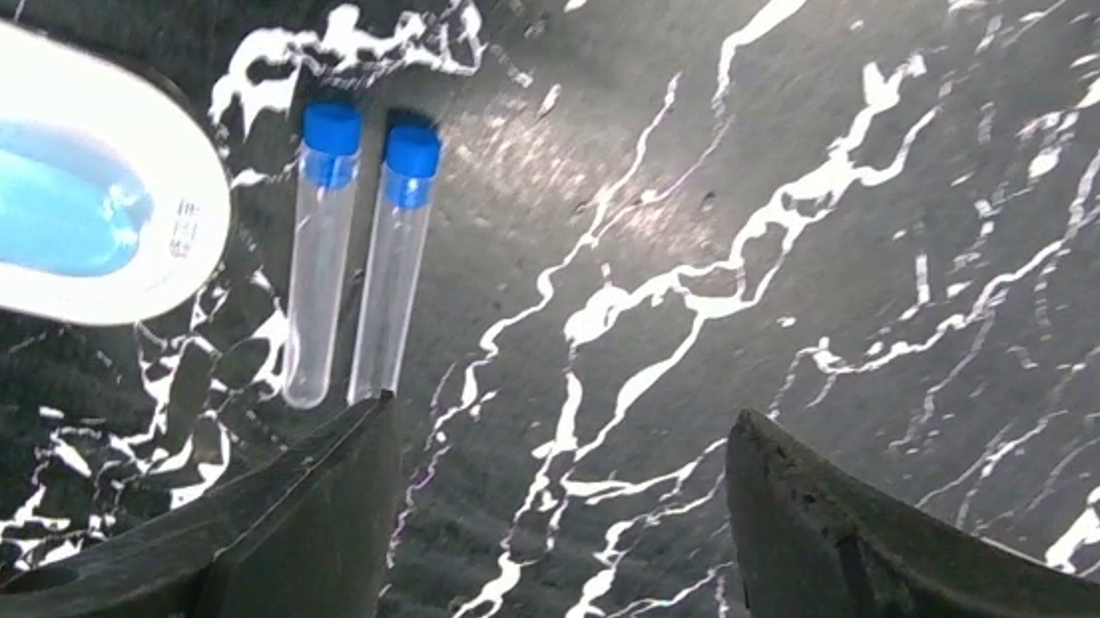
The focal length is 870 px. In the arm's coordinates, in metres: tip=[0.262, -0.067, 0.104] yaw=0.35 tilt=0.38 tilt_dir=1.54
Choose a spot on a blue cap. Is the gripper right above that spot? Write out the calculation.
Blue cap: pixel (48, 222)
Where the gripper would land: (511, 220)
Error right in the picture ~ -0.103 m
Error up in the picture ~ 0.014 m
Picture right, in the arm's axes = (cos(yaw), sin(yaw)) = (cos(0.35), sin(0.35)) = (0.939, 0.343)
Picture up, in the arm's axes = (-sin(yaw), cos(yaw)) = (-0.343, 0.939)
Move = error right * picture right + error up * picture up = -0.103 * (0.939, 0.343) + 0.014 * (-0.343, 0.939) = (-0.102, -0.022) m
Goal = tip + move = (0.262, -0.067) + (-0.102, -0.022) = (0.160, -0.089) m
Length of the move = sqrt((-0.102)**2 + (-0.022)**2) = 0.104 m
Lined up (within 0.02 m)? 0.104 >= 0.02, so no
